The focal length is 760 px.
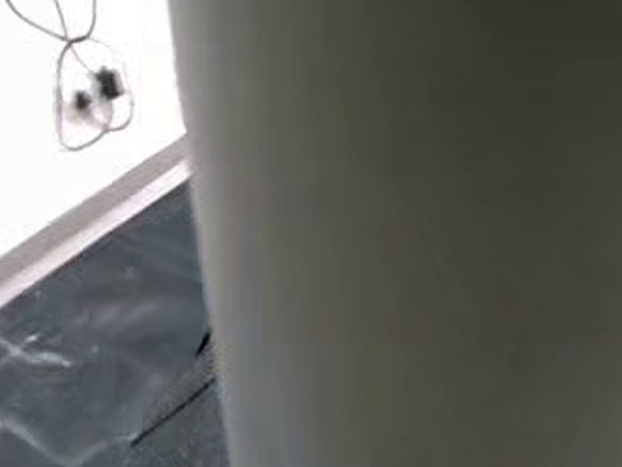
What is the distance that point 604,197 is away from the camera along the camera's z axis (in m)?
0.043

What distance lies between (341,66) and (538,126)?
0.012 metres

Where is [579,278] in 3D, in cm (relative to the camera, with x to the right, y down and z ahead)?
(1.6, 0.3, 4.5)

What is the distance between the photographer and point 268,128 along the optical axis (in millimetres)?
49

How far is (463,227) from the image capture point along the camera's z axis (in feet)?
0.149

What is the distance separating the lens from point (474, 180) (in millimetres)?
44

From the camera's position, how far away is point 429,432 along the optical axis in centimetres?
5.3

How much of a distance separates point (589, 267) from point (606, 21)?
15mm

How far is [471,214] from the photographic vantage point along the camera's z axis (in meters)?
0.045

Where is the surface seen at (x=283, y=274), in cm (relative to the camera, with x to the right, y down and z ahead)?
(-0.2, 0.3, 5.3)

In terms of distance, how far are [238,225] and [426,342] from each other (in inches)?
0.61

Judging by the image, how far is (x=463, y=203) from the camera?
0.045m

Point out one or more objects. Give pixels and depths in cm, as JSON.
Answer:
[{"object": "leg", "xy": [533, 177], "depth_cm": 4.3}]

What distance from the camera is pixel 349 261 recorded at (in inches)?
1.95
